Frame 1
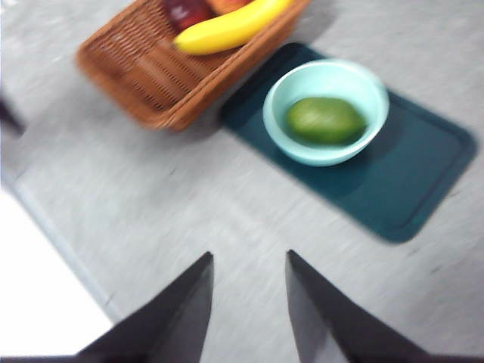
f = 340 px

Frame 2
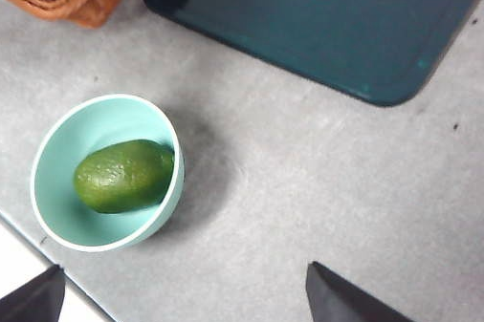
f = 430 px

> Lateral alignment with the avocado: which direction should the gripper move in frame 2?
left
